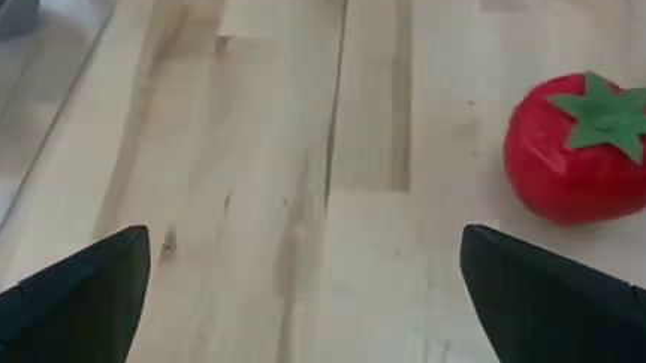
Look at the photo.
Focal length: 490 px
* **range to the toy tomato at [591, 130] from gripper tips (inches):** 6.1
